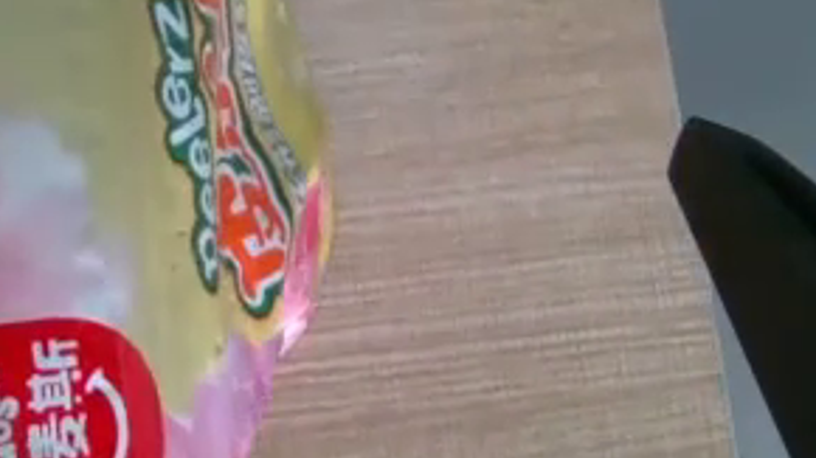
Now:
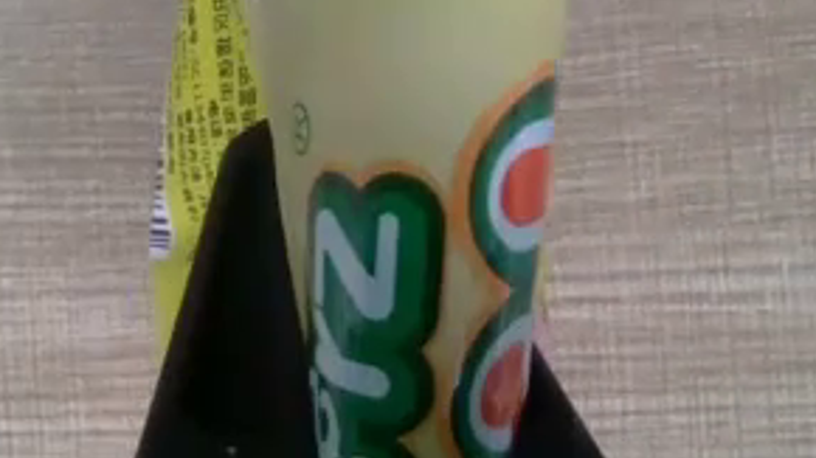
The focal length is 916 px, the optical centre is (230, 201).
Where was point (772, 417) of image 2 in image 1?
[469, 284]
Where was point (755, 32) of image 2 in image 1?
[441, 48]
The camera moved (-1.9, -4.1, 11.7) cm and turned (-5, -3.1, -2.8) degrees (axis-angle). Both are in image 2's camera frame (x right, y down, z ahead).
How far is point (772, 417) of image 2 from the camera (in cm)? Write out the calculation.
Same point in image 1: (469, 284)
Lens distortion: too large to triangulate
Depth by eye ≈ 19.7 cm
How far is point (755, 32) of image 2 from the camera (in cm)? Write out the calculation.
Same point in image 1: (441, 48)
Lens distortion: small
Without the rotation = (441, 48) rotated by (5, 3.1, 2.8) degrees = (508, -26)
Parallax in x = 508 − 755 = -247 px
Pixels from centre = 508 − 230 = 278 px
Depth = (focal length × move right − pixels from centre × move ahead) ÷ parallax = (916 × (-1.9) − 278 × 11.7) ÷ (-247) = (-1740.4 − 3252.6) ÷ (-247) = -4993 ÷ (-247) = 20.2 cm
